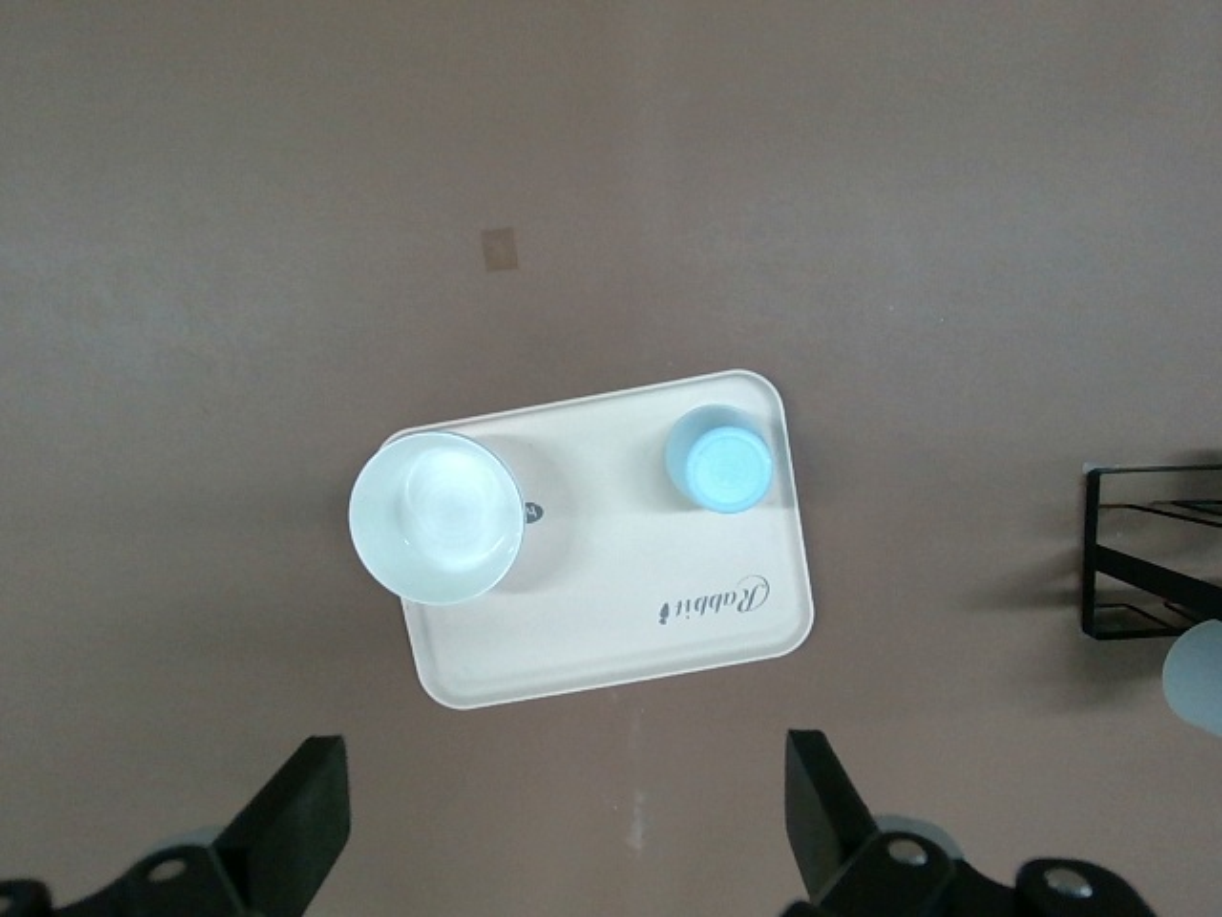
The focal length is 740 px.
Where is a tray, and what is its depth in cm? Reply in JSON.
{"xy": [634, 583], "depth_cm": 56.5}
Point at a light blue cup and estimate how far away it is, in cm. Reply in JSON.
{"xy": [718, 457], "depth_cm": 44.7}
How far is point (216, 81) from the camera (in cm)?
52.2
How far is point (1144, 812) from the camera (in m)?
0.587
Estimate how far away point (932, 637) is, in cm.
57.0
